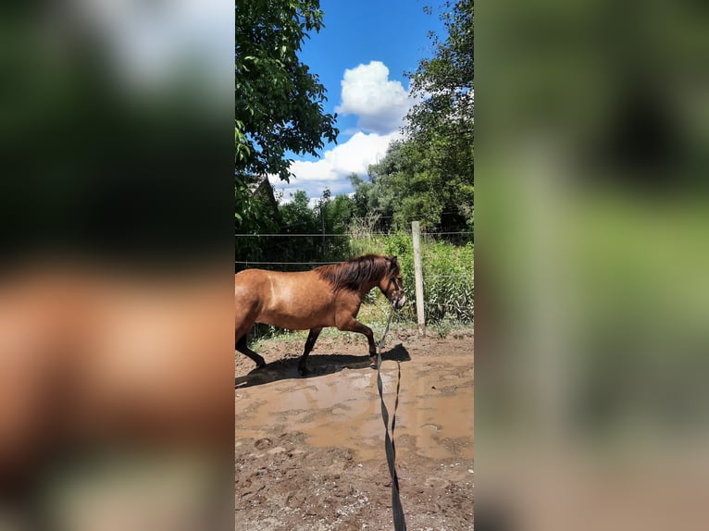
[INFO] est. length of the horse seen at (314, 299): 1.79 metres
